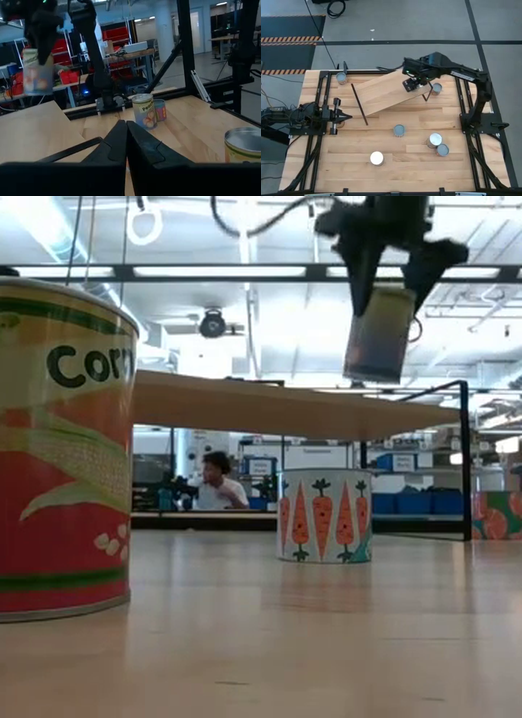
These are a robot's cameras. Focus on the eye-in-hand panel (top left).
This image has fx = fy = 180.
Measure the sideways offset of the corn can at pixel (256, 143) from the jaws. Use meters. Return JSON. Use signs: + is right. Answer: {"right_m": 0.198}
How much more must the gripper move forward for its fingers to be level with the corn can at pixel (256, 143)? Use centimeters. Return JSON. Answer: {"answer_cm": 12.1}
